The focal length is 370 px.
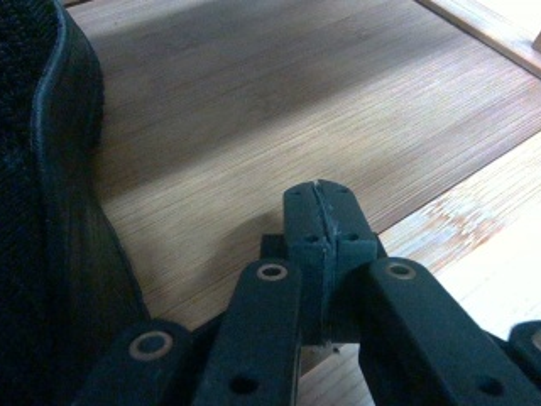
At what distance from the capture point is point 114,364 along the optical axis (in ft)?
0.175

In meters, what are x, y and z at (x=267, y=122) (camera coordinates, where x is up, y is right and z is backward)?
(0.032, -0.001, -0.145)

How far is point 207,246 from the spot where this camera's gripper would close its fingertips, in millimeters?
34

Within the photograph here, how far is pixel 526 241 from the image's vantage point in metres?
0.117

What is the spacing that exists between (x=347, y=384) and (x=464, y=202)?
71mm

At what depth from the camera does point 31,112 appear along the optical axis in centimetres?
9.3

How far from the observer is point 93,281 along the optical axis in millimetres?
80

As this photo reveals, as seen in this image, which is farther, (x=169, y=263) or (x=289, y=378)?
(x=169, y=263)

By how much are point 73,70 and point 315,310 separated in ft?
0.367

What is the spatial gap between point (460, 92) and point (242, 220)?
0.109 metres

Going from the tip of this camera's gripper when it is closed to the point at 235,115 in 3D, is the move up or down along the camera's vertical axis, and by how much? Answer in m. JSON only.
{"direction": "up", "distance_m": 0.043}

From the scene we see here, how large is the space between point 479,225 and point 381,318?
2.79 inches

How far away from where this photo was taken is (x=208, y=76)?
16.1cm

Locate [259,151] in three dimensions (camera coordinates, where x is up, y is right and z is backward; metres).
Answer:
(0.019, -0.004, -0.138)

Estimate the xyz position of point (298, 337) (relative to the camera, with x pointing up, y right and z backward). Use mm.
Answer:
(-23, 5, -62)

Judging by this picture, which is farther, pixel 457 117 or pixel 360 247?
pixel 457 117

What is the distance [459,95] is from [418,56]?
0.093 feet

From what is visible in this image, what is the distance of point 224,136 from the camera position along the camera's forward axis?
142 millimetres

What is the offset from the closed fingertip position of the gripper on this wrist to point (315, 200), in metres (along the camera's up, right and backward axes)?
(0.008, -0.001, 0.021)

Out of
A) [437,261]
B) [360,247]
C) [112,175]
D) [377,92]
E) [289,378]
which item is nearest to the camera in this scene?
[289,378]

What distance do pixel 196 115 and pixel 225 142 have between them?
1.9 cm

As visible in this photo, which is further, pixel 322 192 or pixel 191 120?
pixel 191 120

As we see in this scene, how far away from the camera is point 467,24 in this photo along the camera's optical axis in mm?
172

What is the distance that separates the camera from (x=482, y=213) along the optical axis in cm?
11.8

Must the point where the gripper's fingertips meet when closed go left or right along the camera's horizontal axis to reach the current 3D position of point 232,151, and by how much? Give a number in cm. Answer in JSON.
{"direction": "left", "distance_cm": 2.7}

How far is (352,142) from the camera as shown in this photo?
139 millimetres

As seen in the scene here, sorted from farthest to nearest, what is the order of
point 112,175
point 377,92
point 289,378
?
point 377,92 → point 112,175 → point 289,378
